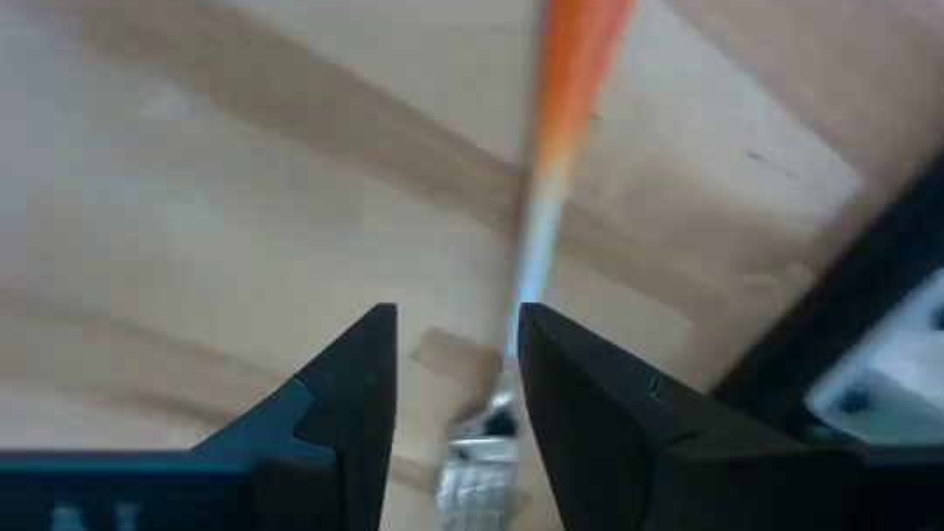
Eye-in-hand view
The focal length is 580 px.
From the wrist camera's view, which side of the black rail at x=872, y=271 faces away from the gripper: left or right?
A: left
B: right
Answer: B
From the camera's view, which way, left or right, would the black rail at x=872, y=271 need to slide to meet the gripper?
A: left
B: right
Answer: A
